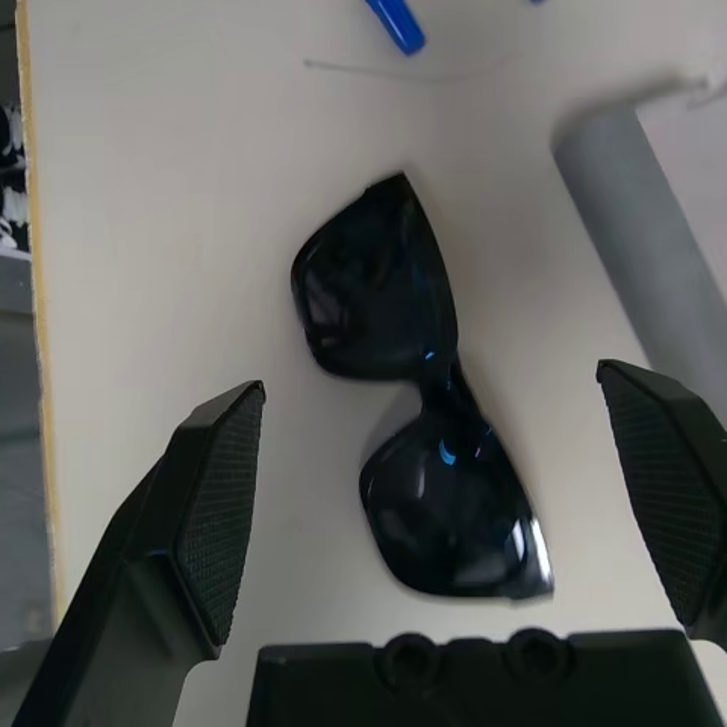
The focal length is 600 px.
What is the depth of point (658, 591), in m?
0.199
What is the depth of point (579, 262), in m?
0.213
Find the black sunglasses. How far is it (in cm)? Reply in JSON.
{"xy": [373, 296], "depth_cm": 18.8}
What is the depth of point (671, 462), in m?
0.092
